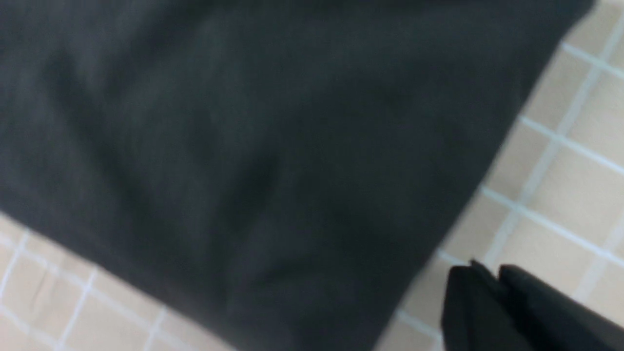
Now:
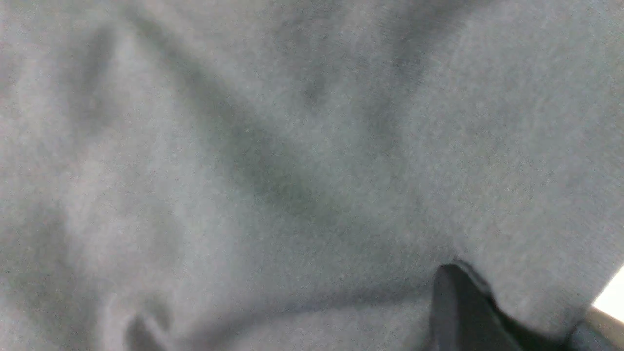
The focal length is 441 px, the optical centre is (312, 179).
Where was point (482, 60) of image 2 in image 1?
out of view
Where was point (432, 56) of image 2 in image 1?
out of view
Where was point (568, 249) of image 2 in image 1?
out of view
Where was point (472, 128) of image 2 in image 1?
out of view
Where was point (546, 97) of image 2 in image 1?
out of view
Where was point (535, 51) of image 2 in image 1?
out of view
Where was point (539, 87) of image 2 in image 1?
out of view
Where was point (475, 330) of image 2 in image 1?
on the gripper
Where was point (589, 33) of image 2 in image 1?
out of view
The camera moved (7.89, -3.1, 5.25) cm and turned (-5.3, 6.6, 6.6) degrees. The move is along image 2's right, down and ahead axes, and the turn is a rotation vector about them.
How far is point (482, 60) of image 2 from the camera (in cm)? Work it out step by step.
Match in image 1: out of view, so can't triangulate
Depth ≈ 12.4 cm
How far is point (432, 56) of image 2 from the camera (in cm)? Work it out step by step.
Match in image 1: out of view, so can't triangulate
Depth ≈ 13.2 cm
